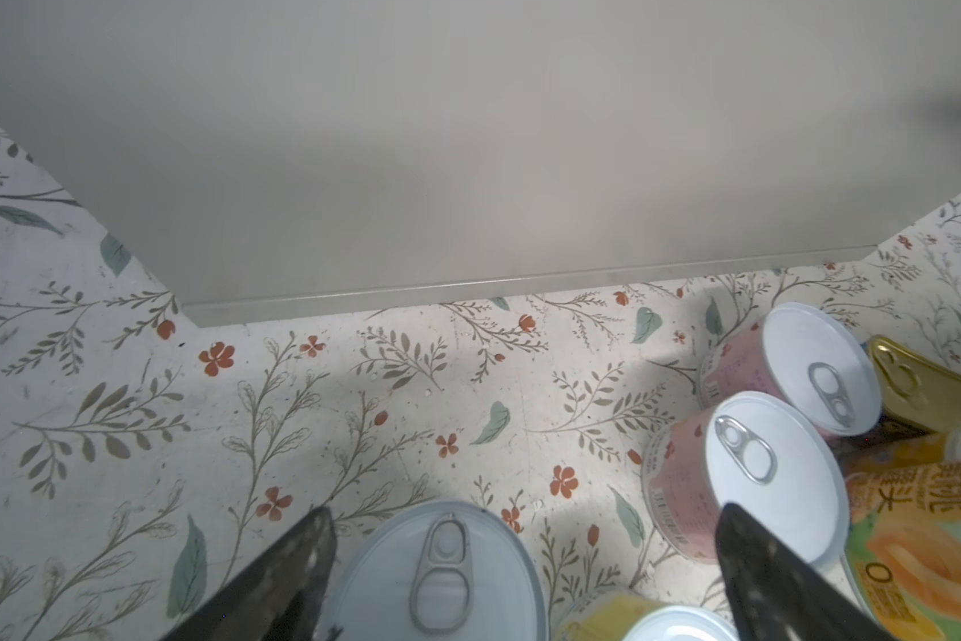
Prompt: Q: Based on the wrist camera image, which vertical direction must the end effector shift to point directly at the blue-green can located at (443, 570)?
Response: down

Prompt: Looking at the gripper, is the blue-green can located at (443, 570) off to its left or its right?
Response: left

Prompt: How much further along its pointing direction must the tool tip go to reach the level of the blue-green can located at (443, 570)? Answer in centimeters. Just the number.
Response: 2.2

